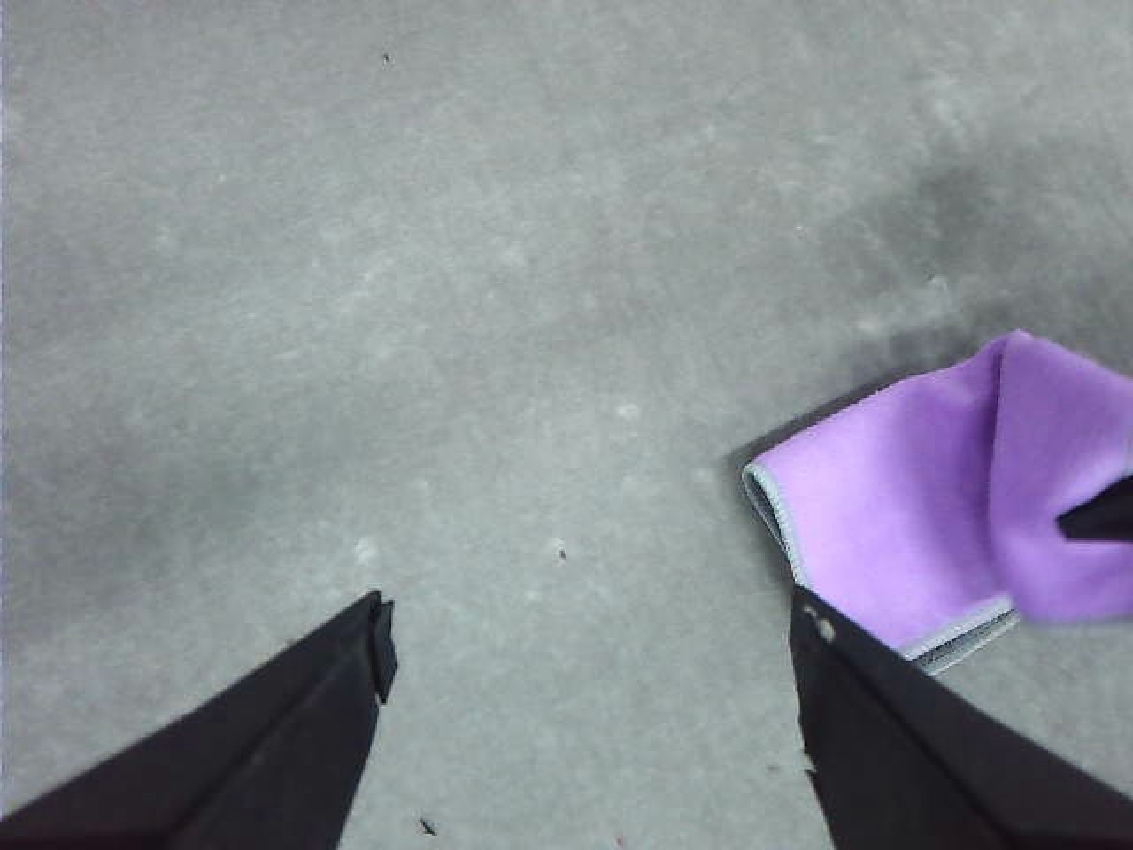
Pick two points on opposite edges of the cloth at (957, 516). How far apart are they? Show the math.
True size ≈ 11.8 cm
Endpoints: (926, 375), (984, 639)
Size in pixels = √((984 - 926)² + (639 - 375)²) = 270 px
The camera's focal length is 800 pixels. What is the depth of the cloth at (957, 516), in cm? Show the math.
Distance from the camera = focal length × true size / size in pixels = 800 × 11.8 / 270 = 35.0 cm
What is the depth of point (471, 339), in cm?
35.8
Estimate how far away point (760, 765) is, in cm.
33.6
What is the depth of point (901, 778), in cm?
9.0
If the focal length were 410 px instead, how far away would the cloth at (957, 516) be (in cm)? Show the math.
Distance from the camera = focal length × true size / size in pixels = 410 × 11.8 / 270 = 17.9 cm
